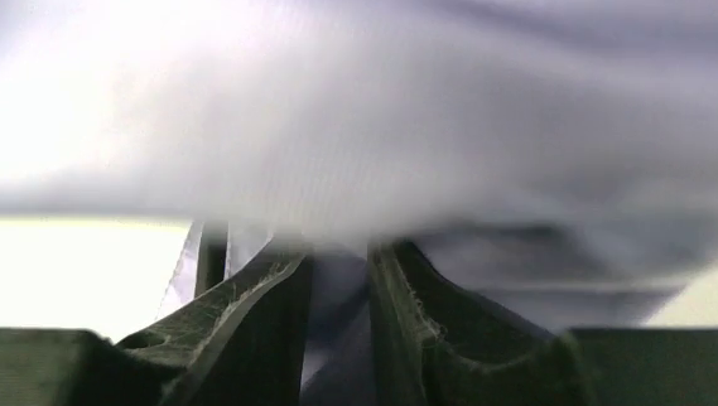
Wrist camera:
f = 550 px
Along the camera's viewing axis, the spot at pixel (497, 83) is 14 cm out.
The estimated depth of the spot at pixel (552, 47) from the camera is 14 cm.
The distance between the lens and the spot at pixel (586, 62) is 13 cm.
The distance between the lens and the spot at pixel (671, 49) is 13 cm.
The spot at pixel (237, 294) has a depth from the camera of 10 cm.
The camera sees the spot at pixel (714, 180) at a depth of 13 cm.
